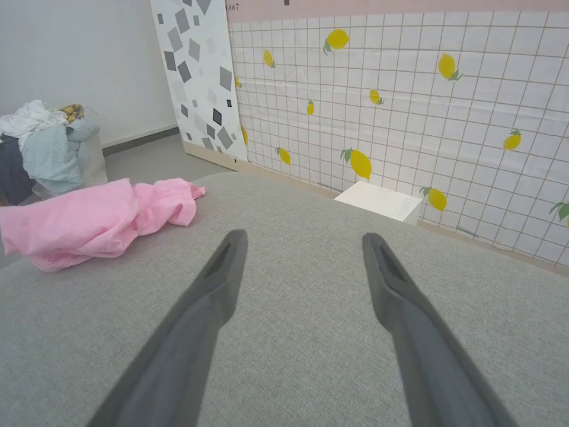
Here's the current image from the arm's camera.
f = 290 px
**I'd like the distance from the camera to the spot at pixel (263,306).**
10.6 inches

**Judging by depth only, is the spot at pixel (170,235) nearer to the viewer than the spot at pixel (190,166)?**
yes

**Estimate depth: the spot at pixel (184,237).**
14.7 inches

**How far is the spot at pixel (253,178) from where the picture was taken?**
20.1 inches

**What's the depth of the spot at pixel (133,44) in this frame?**
61.5 inches

**Depth estimate for the spot at pixel (53,72), please.**
54.0 inches

**How far off is the spot at pixel (263,306) from the spot at pixel (170,235)?**
7.1 inches

